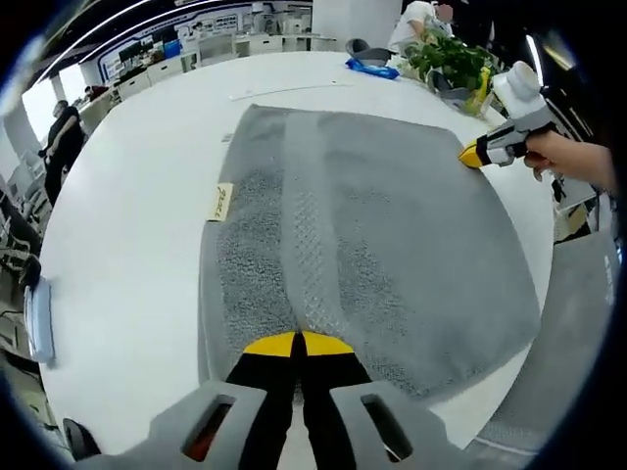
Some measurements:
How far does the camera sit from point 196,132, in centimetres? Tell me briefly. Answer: I'd estimate 24.6cm.
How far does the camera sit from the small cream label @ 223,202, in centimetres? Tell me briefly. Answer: I'd estimate 16.9cm.
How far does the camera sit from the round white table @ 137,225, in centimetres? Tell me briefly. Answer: I'd estimate 16.0cm.
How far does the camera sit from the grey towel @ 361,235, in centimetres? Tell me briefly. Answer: I'd estimate 15.2cm.
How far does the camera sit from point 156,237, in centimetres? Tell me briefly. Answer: I'd estimate 15.5cm.
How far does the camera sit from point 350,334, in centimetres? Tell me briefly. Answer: I'd estimate 11.3cm.
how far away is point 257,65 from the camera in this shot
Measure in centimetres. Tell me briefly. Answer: Roughly 49.8cm.
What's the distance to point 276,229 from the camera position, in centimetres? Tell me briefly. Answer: Roughly 15.1cm from the viewpoint.
